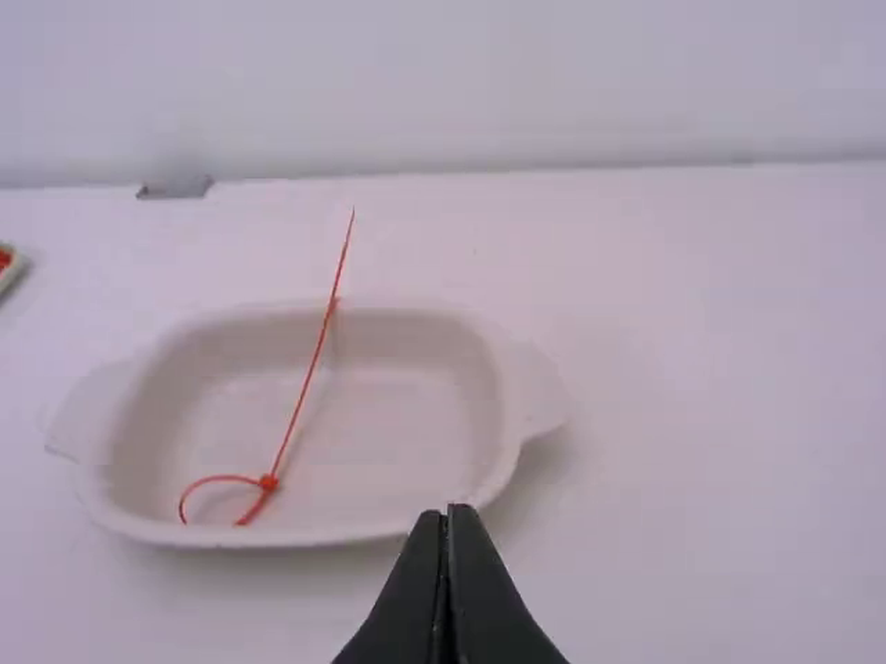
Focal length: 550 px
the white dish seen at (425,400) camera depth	0.306 m.
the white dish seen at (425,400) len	0.234 m.
